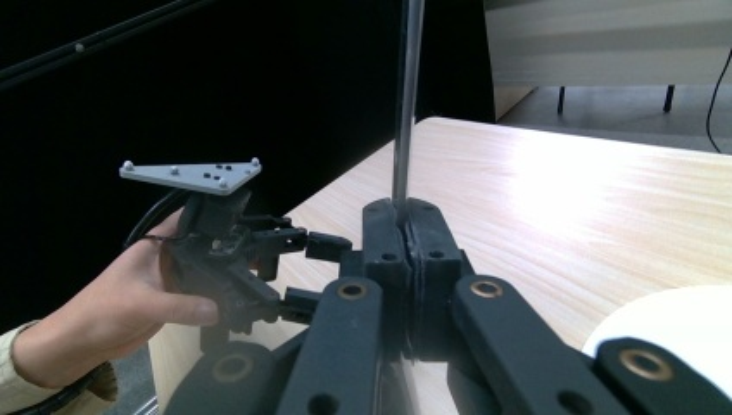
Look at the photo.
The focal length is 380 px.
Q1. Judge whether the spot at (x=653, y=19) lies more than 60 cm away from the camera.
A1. yes

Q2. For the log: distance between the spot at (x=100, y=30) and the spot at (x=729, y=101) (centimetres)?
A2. roughly 215.0 cm

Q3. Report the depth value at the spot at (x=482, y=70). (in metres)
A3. Estimated at 1.344 m.

